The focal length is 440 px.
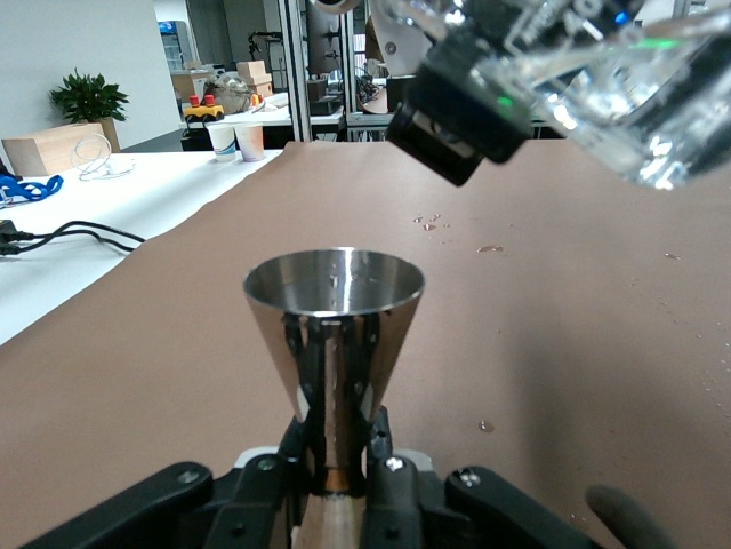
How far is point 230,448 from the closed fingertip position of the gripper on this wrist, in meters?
0.159

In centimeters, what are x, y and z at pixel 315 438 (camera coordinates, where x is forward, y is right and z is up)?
(11.9, -1.4, -4.3)

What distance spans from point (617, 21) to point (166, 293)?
47.3 cm

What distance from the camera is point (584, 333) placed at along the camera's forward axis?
38.8 centimetres

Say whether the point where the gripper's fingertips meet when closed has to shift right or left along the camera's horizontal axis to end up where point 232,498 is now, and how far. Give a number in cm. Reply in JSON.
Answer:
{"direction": "left", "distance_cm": 2.0}

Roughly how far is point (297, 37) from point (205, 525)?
1205 mm

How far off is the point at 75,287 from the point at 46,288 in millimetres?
37

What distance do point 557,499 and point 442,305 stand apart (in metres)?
0.217

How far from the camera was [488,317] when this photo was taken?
41.8 centimetres

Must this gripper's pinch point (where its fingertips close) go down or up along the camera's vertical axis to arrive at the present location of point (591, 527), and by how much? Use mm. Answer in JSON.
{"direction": "down", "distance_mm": 70}

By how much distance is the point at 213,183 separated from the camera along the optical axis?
0.940 metres

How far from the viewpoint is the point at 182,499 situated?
10.3cm

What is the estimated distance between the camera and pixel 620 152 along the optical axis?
15.7 cm

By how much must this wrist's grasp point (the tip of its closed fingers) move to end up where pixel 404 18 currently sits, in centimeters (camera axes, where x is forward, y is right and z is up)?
(3.0, 2.6, 17.7)

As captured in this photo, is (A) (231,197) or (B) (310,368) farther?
(A) (231,197)

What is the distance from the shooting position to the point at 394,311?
0.327ft

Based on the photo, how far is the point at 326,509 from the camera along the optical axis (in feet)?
0.415

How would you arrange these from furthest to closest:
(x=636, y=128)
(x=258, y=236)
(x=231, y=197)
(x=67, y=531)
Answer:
(x=231, y=197)
(x=258, y=236)
(x=636, y=128)
(x=67, y=531)

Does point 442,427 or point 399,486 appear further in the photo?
point 442,427

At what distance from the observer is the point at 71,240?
67.9cm

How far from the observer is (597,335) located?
1.258 feet

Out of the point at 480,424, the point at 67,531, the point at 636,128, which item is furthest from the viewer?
the point at 480,424

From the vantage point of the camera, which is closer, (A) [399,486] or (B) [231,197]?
(A) [399,486]

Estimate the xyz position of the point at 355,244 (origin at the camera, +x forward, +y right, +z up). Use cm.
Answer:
(59.0, -1.8, 4.7)

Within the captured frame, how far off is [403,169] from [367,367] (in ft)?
2.834

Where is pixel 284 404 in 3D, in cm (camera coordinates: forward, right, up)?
(32.6, -6.2, -9.2)

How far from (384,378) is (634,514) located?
213 millimetres
